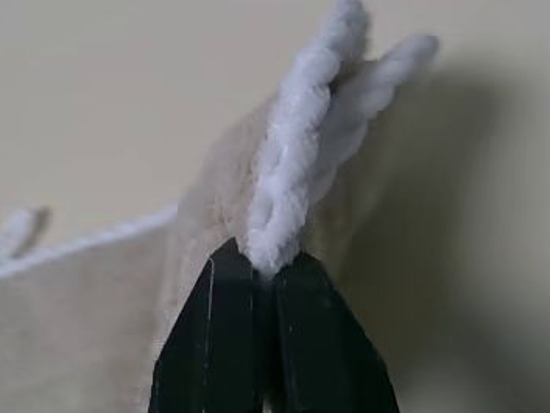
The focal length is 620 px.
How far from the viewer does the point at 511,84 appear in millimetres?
190

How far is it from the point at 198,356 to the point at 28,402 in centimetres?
16.3

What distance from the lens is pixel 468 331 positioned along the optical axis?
6.44 inches

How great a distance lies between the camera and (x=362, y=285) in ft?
0.61

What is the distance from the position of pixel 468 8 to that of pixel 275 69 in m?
0.07

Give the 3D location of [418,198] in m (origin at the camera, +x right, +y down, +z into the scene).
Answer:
(0.042, -0.002, 0.189)

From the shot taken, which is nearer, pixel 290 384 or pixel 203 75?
pixel 290 384

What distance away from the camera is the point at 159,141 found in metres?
0.26

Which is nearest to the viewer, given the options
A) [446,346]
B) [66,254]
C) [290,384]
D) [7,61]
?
[290,384]

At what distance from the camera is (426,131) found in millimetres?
199

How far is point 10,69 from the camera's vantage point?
1.238 ft

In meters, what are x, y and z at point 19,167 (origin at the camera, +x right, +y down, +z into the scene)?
(-0.135, -0.021, 0.312)

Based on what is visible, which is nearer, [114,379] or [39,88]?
[114,379]

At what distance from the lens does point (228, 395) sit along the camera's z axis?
82 mm

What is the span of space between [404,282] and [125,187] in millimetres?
130

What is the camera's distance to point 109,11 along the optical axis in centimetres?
34.3

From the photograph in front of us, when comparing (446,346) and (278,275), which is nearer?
(278,275)

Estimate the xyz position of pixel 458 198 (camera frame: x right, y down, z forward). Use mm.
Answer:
(52, -2, 182)

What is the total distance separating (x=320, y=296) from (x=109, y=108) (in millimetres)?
220

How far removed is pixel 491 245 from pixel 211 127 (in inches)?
4.80

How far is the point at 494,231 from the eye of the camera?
17.2cm

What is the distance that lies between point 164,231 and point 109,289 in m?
0.03

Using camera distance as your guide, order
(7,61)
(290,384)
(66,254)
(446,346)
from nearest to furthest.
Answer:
(290,384) < (446,346) < (66,254) < (7,61)
